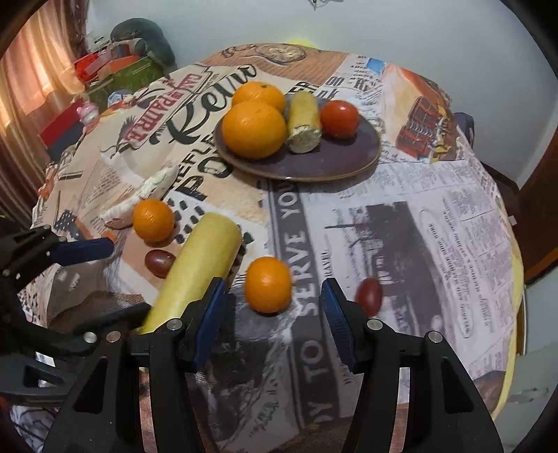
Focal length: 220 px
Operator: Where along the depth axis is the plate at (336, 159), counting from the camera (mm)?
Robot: 210
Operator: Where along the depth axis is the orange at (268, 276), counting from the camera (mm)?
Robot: 118
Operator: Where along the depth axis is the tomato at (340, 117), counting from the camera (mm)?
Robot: 205
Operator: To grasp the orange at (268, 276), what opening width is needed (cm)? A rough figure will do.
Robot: 3
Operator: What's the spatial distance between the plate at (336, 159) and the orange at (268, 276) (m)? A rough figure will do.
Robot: 0.15
